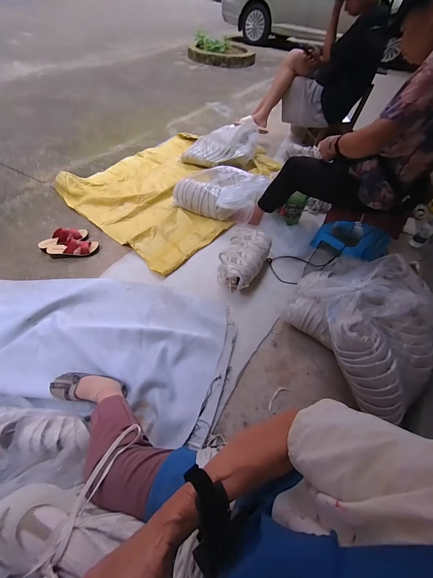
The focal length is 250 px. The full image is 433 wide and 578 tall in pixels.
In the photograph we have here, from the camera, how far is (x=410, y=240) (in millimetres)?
1536

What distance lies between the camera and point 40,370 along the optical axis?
2.709ft

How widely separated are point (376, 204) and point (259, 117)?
1560 mm

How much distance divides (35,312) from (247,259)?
902 millimetres

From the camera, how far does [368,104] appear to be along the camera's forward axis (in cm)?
199.8

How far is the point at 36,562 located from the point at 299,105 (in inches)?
104.63

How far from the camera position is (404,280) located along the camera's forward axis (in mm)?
881

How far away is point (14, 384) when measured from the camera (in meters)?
0.813

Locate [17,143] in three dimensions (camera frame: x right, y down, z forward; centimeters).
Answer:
(-157.2, -114.4, 197.8)

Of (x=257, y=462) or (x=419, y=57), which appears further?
(x=419, y=57)

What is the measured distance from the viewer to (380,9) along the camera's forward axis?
168.7 centimetres

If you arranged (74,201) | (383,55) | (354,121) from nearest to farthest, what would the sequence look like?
(74,201)
(383,55)
(354,121)

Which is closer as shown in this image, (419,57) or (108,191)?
(419,57)

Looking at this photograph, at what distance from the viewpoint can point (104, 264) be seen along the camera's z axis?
1.217m

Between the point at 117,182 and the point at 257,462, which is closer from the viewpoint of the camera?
the point at 257,462

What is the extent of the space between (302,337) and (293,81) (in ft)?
6.722

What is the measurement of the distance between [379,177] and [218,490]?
3.752 ft

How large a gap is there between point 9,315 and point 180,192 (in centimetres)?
102.7

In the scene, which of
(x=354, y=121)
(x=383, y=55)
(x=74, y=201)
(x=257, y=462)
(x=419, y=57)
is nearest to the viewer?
(x=257, y=462)

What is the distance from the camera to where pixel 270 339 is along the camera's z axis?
1052 millimetres

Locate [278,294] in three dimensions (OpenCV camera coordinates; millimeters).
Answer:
(296, 26, 1193)

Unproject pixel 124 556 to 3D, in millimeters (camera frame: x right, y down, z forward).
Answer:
(-91, 264, 248)

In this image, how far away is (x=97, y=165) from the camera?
1.860 meters
